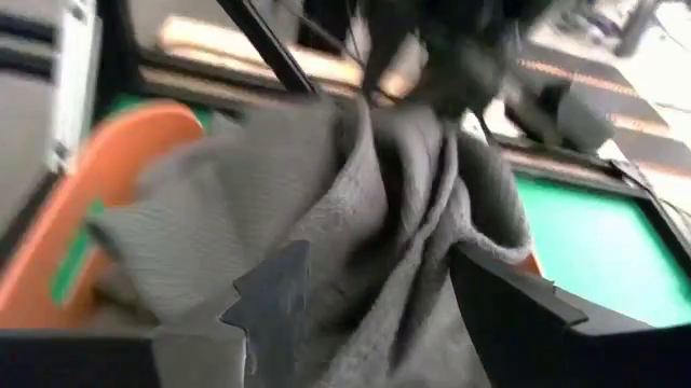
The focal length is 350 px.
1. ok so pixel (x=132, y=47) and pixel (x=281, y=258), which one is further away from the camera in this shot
Pixel (x=132, y=47).
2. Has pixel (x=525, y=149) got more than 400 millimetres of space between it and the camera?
Yes.
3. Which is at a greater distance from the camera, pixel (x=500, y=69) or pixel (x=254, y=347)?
Pixel (x=500, y=69).
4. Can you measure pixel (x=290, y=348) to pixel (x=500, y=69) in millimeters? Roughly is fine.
150 millimetres.
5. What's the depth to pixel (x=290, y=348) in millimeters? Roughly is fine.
86 millimetres.
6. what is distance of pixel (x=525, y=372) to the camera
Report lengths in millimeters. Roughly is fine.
70 millimetres.
